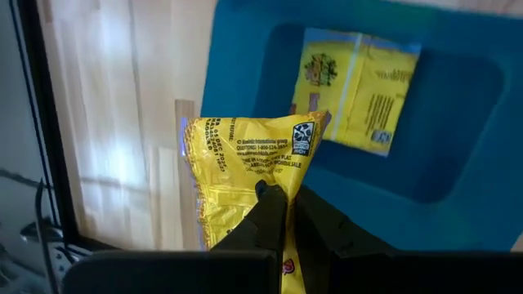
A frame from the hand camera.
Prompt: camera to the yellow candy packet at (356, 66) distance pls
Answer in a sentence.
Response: From where the picture was taken, the yellow candy packet at (356, 66) is about 0.183 meters away.

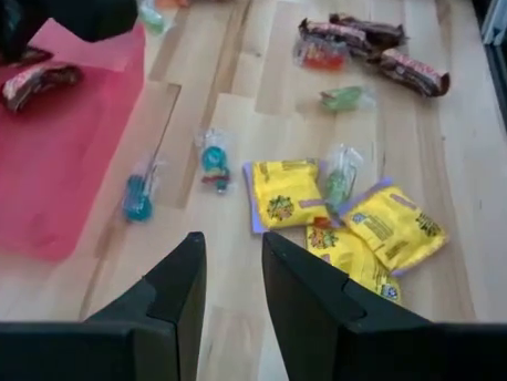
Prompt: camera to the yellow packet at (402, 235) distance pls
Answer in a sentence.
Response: From where the picture was taken, the yellow packet at (402, 235) is about 0.304 meters away.

